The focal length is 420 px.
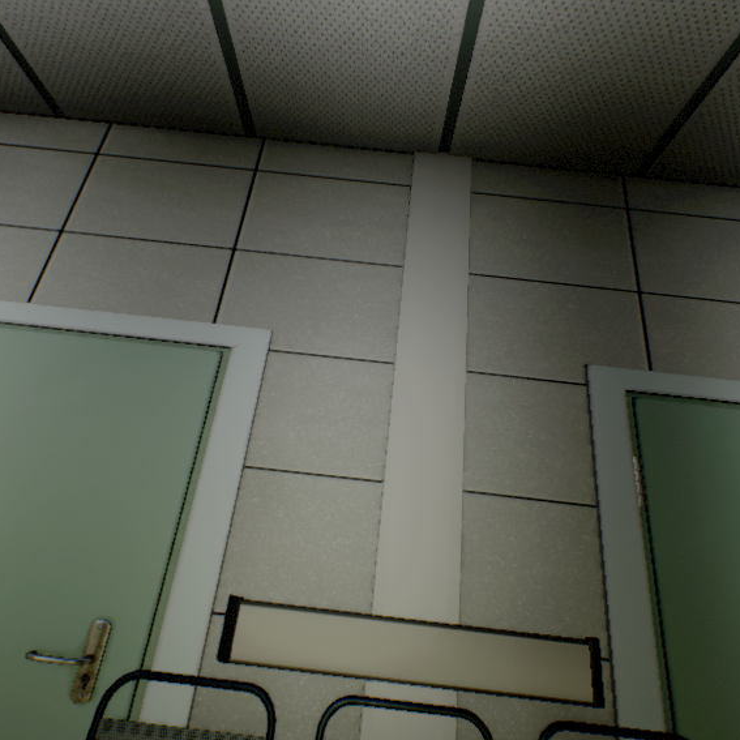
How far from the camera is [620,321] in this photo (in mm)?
1858

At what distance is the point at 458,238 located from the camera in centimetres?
197

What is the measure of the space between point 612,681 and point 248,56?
8.99 ft

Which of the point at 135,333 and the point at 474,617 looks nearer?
the point at 474,617

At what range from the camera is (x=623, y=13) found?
153 cm

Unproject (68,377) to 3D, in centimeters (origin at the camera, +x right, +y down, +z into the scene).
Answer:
(-120, 3, 167)

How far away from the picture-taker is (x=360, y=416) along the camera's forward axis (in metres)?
1.67

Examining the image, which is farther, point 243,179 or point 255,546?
point 243,179

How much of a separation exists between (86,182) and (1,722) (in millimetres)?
2175

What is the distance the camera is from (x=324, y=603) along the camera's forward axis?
55.9 inches

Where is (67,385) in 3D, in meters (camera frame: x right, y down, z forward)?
(-1.20, 0.06, 1.65)

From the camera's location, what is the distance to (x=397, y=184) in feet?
6.96

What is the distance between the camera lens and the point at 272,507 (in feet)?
5.02

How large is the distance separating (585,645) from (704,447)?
0.90 meters

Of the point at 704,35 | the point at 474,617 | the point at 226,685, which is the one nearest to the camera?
the point at 226,685

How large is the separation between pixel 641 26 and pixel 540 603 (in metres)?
2.13

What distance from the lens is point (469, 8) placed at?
1.58 metres

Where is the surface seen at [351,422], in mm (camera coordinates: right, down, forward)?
(-72, 209, 1657)

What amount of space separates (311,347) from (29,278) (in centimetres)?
131

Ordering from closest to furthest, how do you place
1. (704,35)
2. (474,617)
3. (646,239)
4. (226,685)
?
(226,685), (474,617), (704,35), (646,239)

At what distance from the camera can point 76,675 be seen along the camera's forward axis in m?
1.30

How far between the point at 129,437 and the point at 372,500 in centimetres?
95

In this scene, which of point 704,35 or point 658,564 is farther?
point 704,35
